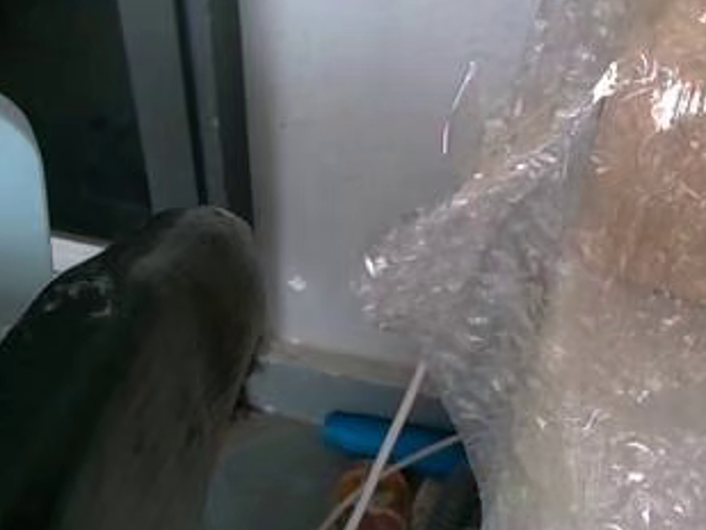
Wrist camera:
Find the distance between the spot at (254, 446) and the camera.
~98.2 cm
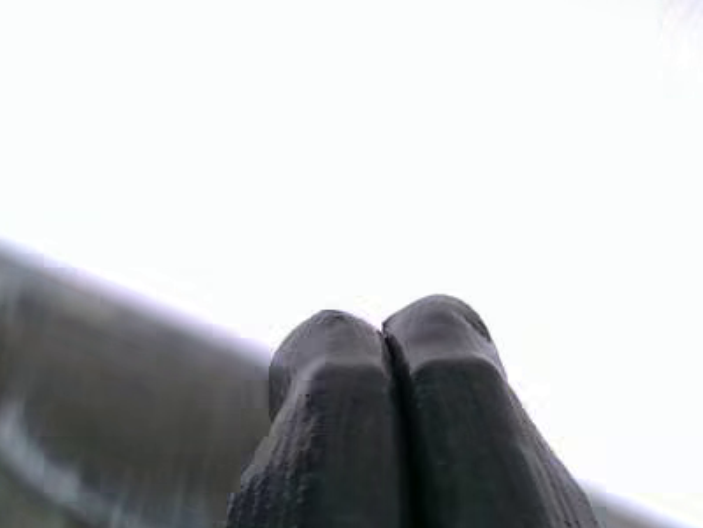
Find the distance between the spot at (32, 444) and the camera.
~33.7 cm
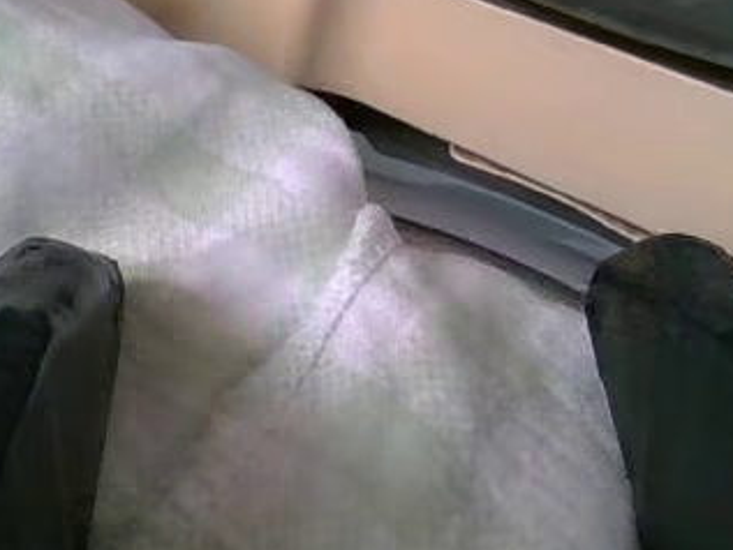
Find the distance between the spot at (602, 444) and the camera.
~9.3 cm
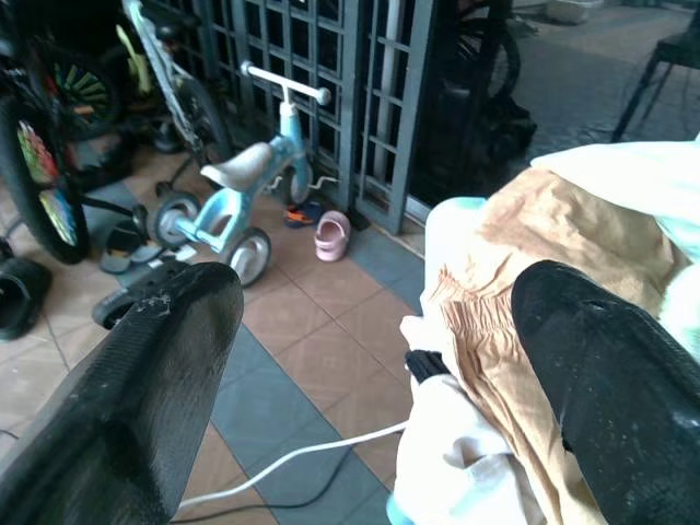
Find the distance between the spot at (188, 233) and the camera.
~119.4 cm
